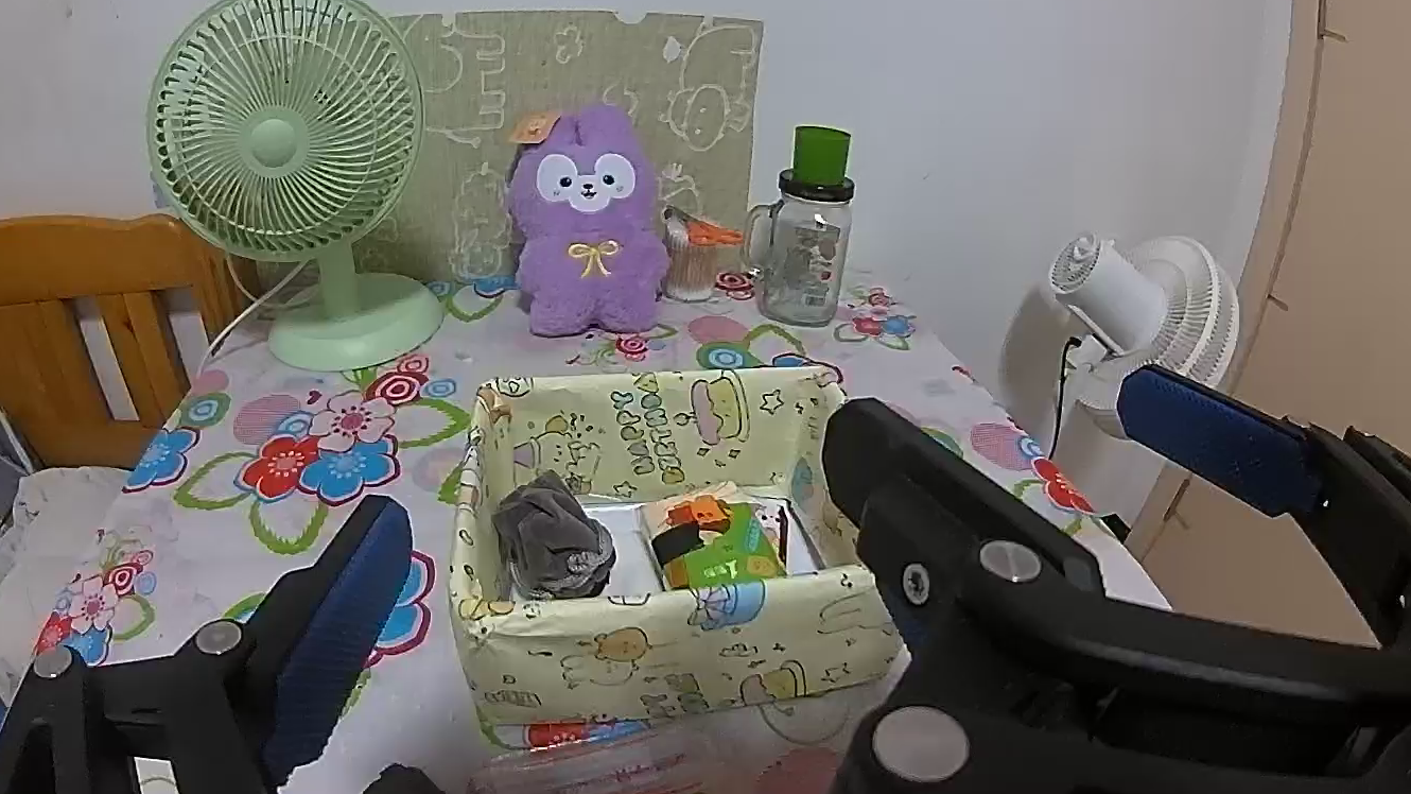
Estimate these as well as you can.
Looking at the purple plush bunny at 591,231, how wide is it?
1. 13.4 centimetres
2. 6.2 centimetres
1. 13.4 centimetres
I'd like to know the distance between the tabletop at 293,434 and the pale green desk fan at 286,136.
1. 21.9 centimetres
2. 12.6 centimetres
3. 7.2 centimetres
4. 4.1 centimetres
1. 21.9 centimetres
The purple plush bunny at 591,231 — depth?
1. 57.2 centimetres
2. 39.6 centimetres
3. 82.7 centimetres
1. 57.2 centimetres
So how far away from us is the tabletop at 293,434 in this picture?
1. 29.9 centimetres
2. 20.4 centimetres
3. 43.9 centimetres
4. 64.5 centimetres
3. 43.9 centimetres
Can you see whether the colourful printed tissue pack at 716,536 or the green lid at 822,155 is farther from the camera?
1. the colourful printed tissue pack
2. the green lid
2. the green lid
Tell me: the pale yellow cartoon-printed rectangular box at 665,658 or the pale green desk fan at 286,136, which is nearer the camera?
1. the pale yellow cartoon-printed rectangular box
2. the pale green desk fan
1. the pale yellow cartoon-printed rectangular box
